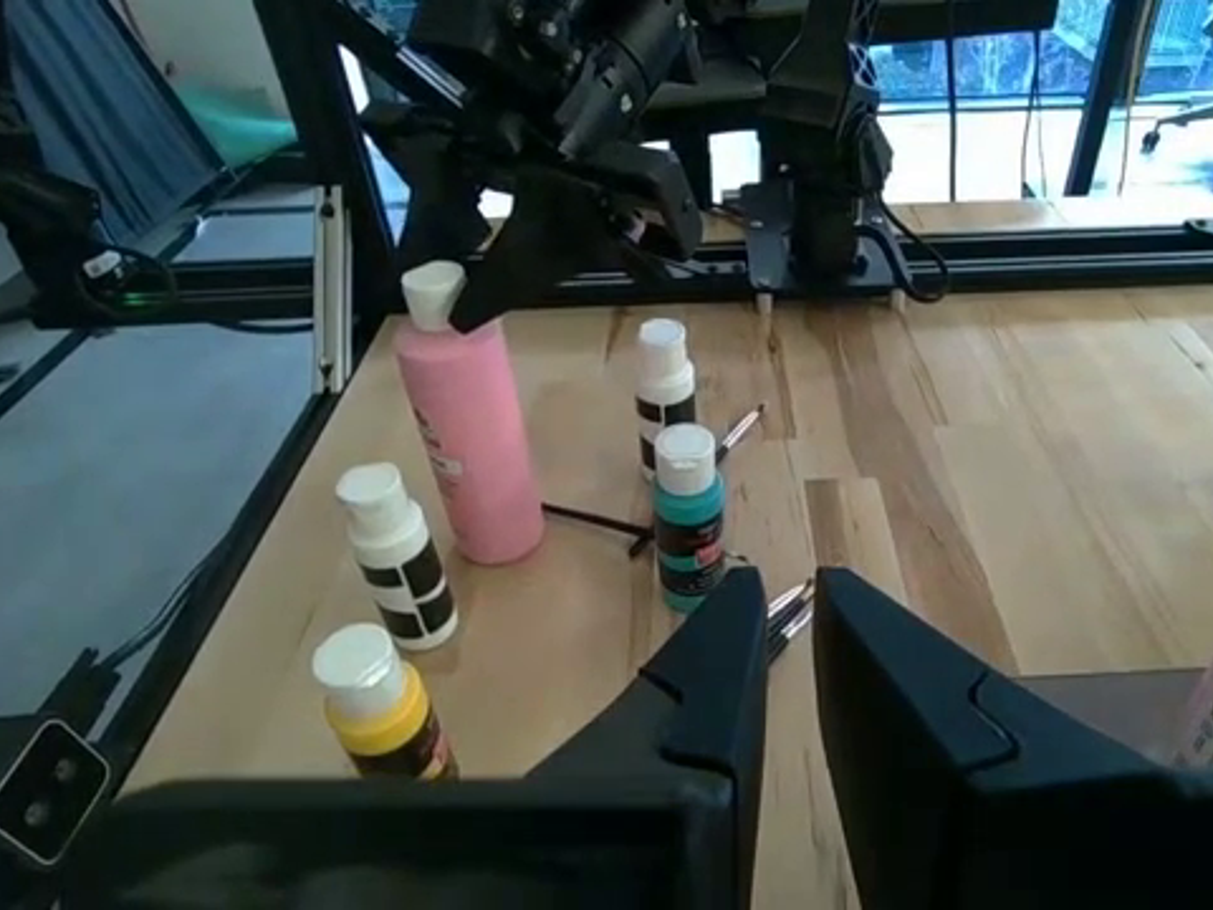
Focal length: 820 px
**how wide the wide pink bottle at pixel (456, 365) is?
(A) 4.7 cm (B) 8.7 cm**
A

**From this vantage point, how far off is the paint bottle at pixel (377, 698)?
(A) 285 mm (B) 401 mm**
A

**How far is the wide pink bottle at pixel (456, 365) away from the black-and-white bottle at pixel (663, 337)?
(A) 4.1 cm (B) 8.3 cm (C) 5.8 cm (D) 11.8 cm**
D

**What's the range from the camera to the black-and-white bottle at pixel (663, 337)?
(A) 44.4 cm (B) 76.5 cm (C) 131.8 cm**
A

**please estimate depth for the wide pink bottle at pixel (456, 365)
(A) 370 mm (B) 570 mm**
A

